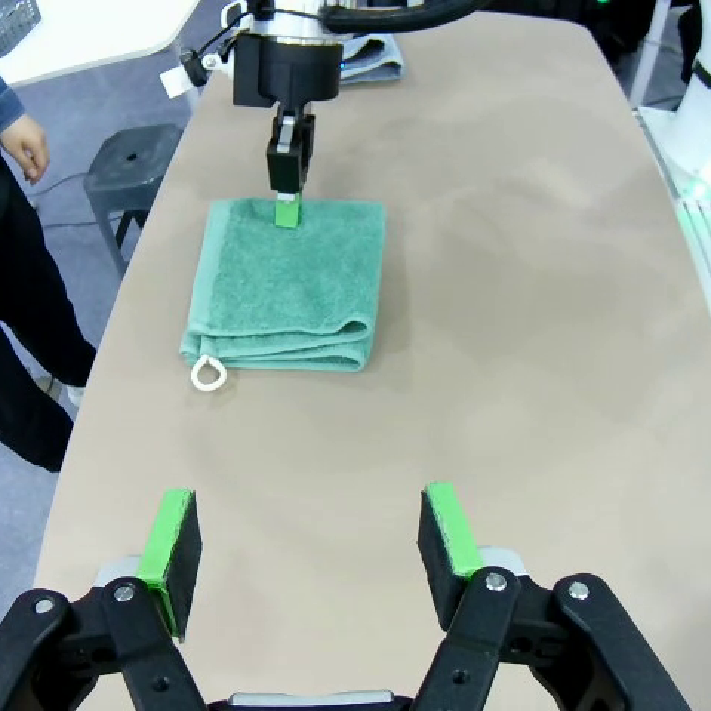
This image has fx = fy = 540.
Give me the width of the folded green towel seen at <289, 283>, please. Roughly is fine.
For the folded green towel seen at <289, 283>, the width is 17 centimetres.
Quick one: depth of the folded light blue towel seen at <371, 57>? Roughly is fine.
From the viewpoint of this photo, the folded light blue towel seen at <371, 57> is 63 centimetres away.
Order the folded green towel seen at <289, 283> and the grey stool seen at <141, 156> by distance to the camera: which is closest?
Between the folded green towel seen at <289, 283> and the grey stool seen at <141, 156>, the one that comes first in depth is the folded green towel.
